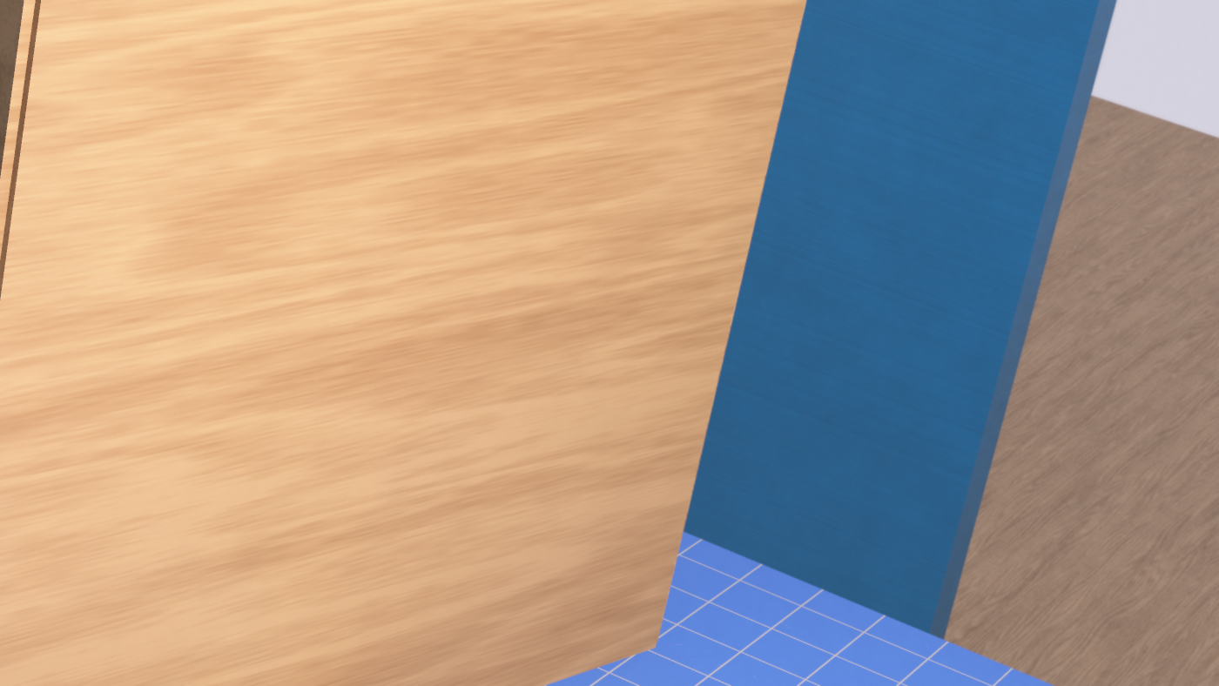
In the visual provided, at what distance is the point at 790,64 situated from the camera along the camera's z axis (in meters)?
1.648

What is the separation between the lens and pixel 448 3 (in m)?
1.427

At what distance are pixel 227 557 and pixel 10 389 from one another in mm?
186

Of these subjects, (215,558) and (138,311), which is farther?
(215,558)

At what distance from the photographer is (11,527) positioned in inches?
53.22

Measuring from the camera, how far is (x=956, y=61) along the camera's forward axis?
2.747 metres

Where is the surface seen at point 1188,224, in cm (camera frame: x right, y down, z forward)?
(103.0, -21.2, 548.8)

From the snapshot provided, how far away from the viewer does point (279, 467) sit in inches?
57.85

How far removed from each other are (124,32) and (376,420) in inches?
11.54

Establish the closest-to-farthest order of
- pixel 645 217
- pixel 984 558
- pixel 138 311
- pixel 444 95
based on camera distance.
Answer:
1. pixel 138 311
2. pixel 444 95
3. pixel 645 217
4. pixel 984 558

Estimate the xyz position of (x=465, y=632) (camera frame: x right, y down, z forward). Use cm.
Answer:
(-7.6, 15.4, 163.5)

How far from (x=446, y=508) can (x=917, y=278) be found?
129.8 cm

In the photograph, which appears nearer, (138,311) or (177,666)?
(138,311)

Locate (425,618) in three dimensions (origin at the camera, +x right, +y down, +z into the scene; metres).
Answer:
(-0.096, 0.143, 1.603)

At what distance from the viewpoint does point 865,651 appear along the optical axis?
182.9 cm

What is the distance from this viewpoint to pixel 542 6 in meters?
1.477

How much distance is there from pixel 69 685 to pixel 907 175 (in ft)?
4.930

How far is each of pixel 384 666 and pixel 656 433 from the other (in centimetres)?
20.9

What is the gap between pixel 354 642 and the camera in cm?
156.7

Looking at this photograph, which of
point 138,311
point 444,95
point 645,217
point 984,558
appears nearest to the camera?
point 138,311

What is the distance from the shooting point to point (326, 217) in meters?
1.423
